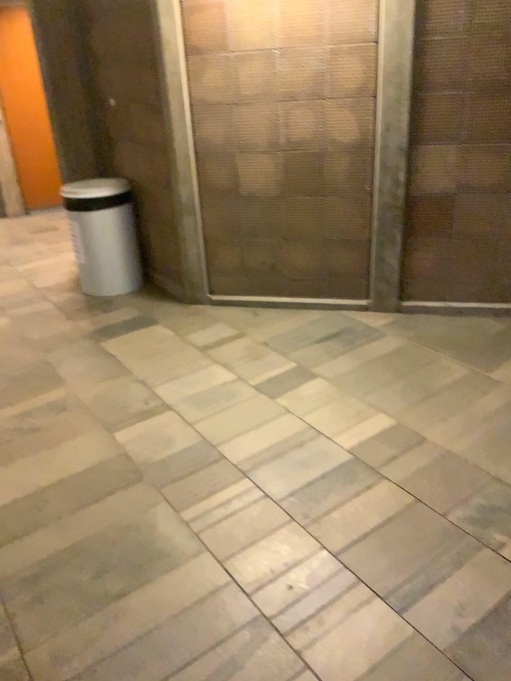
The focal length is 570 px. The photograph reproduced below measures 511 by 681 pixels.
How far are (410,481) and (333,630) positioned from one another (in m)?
0.69

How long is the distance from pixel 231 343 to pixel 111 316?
2.97 feet

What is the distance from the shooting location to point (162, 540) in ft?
6.22

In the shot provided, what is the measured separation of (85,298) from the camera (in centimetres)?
391

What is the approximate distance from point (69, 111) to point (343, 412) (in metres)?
2.93

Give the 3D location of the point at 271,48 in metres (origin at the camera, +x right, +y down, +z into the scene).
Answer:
(0.09, -1.49, 2.96)

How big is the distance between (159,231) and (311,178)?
111 cm

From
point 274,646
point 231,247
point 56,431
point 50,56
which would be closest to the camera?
point 274,646

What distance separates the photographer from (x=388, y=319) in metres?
3.31

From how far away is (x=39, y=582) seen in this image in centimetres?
177

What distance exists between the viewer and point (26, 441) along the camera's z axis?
244cm

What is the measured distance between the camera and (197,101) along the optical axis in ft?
10.4

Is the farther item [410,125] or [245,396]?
[410,125]

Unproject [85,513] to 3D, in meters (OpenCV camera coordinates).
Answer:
(-0.60, 0.64, 2.02)

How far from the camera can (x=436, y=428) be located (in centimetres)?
237

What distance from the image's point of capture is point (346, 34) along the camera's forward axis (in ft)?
9.38

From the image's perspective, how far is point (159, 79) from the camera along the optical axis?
3.16 m

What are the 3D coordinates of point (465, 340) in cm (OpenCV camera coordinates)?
(114, 4, 305)

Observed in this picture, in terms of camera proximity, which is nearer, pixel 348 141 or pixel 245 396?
pixel 245 396

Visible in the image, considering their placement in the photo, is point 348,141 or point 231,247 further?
point 231,247

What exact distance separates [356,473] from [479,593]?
0.61 metres

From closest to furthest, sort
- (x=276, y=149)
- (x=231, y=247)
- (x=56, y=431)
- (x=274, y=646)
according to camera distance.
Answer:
1. (x=274, y=646)
2. (x=56, y=431)
3. (x=276, y=149)
4. (x=231, y=247)

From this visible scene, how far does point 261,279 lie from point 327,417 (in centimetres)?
134
